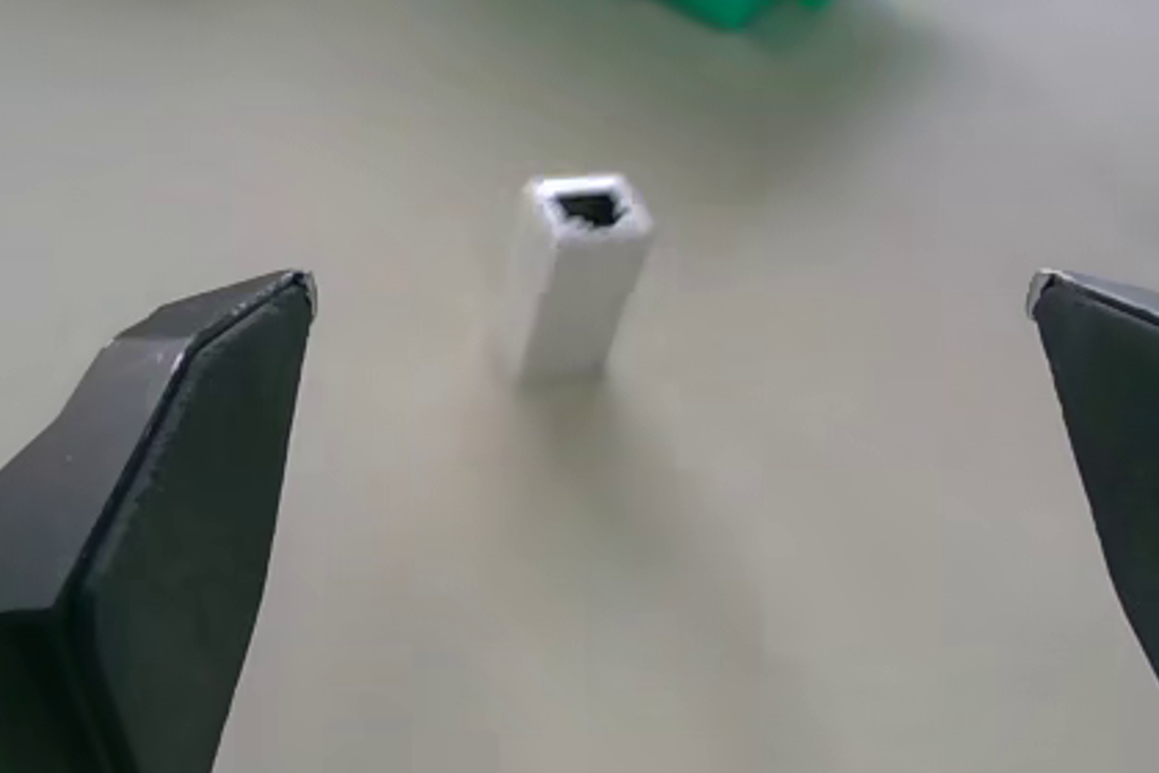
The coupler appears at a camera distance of 19.0cm.
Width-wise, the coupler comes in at 2.3cm.
